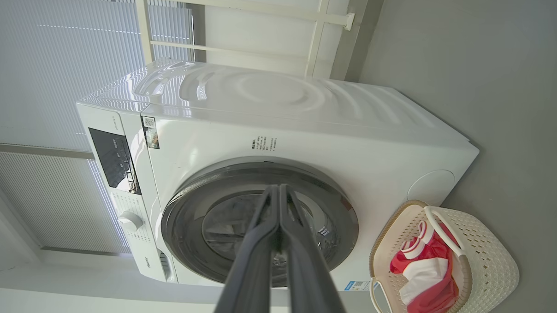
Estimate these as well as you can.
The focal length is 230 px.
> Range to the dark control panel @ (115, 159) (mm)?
471 mm.
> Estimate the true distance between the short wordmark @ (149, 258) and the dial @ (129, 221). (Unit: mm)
169 mm.
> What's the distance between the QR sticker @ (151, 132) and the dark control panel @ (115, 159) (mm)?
121 mm.
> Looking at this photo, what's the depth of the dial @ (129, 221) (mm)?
547 mm.
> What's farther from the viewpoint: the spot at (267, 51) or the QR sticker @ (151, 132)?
The spot at (267, 51).
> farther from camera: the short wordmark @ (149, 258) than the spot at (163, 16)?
Nope.
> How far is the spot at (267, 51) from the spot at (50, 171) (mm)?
1731 mm.
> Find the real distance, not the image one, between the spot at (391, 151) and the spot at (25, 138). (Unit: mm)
2130 mm.
